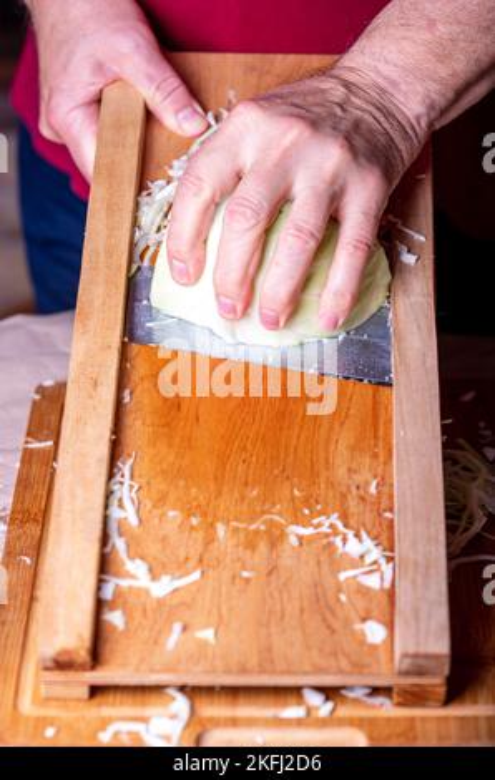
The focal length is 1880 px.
The camera sees the metal blade at a depth of 47.0 inches.
The estimated depth of the spot at pixel [78, 53] from the camera is 53.4 inches.
The image puts the wooden mandoline slicer at a depth of 45.0 inches.
The distance of the metal blade seen at [306, 357] from the wooden mandoline slicer seen at [240, 473] is about 3.9 inches.
